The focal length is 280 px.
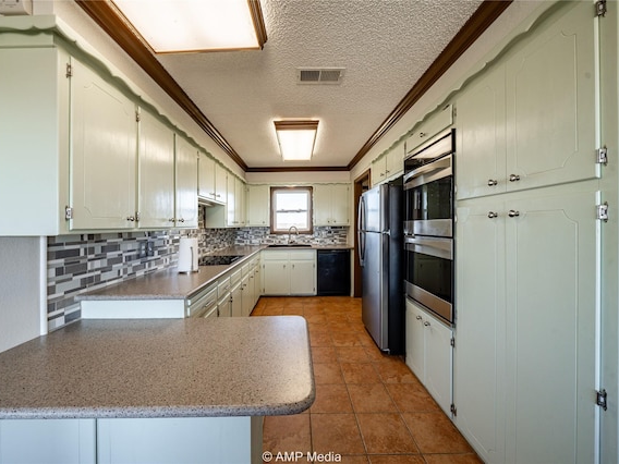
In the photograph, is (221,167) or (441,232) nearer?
(441,232)

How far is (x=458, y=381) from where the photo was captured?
5.94 ft

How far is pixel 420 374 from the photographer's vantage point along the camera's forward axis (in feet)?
7.84

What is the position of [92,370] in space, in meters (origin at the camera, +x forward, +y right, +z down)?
(0.94, -0.75, 0.48)

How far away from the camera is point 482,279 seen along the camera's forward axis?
157cm

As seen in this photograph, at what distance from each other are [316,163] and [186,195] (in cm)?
318

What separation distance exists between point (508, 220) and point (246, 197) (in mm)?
4567

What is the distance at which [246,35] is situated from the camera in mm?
1454

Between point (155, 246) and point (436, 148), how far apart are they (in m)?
2.44

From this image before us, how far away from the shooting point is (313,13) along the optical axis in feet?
5.05

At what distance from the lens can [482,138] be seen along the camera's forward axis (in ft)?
5.09

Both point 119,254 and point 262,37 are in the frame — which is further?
point 119,254

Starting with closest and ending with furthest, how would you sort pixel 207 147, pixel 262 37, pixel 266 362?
1. pixel 266 362
2. pixel 262 37
3. pixel 207 147

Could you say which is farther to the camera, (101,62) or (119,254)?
(119,254)

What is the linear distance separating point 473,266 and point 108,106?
2.13m

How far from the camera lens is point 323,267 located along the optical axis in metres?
5.22

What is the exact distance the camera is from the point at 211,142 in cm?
344

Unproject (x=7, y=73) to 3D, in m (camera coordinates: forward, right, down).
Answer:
(1.08, -1.19, -0.62)

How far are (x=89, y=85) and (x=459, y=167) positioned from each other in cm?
200

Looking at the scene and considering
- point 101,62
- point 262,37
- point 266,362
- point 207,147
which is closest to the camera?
point 266,362

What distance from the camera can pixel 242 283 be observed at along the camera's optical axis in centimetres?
345

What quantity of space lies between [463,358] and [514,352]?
45cm

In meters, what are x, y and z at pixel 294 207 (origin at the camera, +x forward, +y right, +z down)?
(5.66, -0.31, -0.49)
